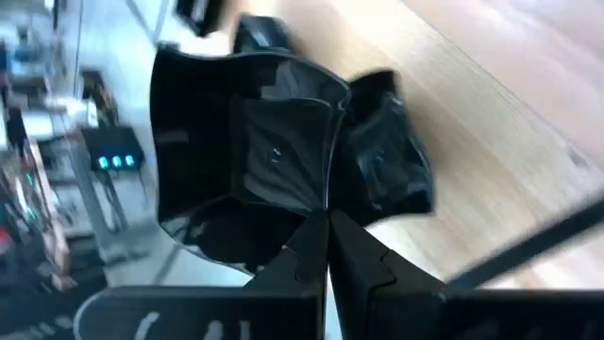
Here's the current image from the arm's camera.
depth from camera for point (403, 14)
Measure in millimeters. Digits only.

195

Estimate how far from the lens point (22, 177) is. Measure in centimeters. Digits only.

295.3

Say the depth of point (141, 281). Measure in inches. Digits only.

145.0

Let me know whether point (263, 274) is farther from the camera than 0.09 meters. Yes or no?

no

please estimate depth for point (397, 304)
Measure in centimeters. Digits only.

5.0

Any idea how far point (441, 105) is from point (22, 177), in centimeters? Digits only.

396.4

